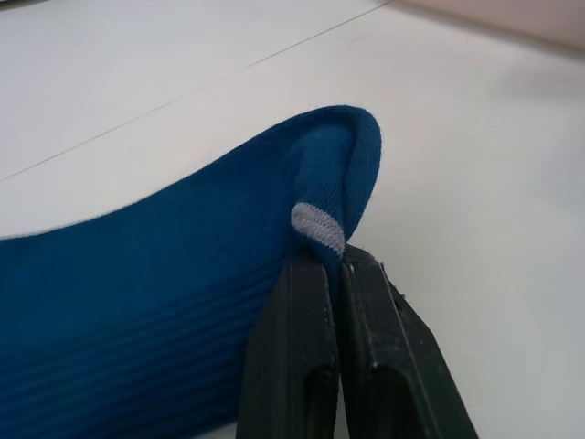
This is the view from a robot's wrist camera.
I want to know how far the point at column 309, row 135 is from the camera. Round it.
11 centimeters
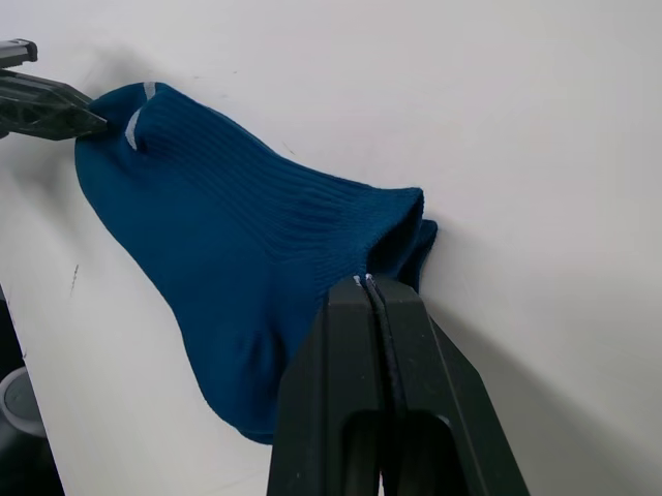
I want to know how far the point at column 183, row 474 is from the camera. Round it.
15 centimeters
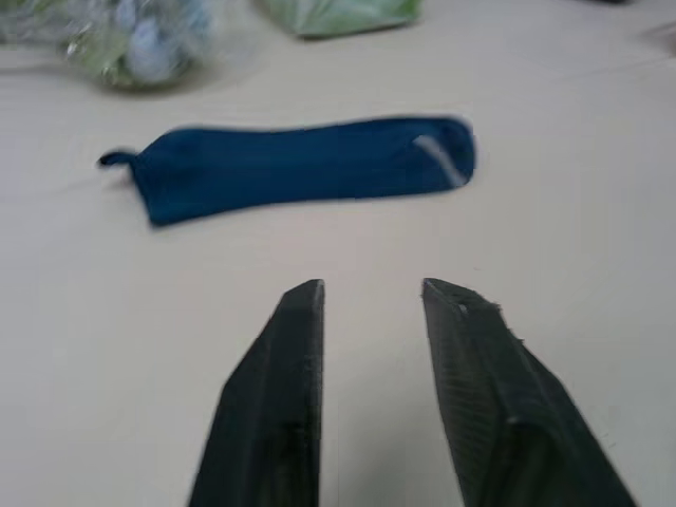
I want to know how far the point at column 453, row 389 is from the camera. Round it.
8 centimeters
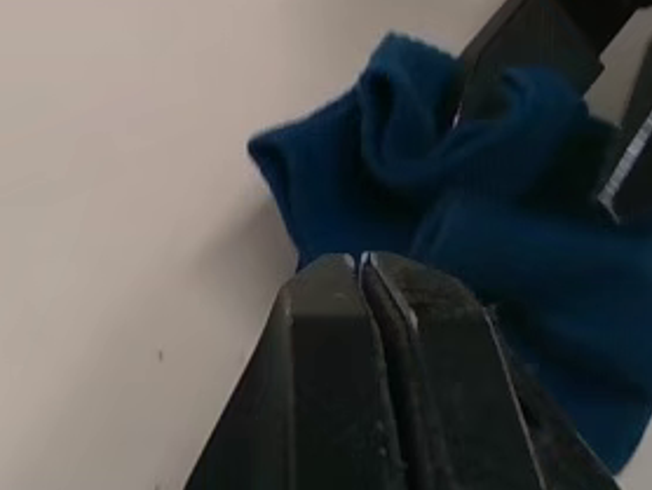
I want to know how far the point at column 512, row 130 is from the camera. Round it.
16 centimeters
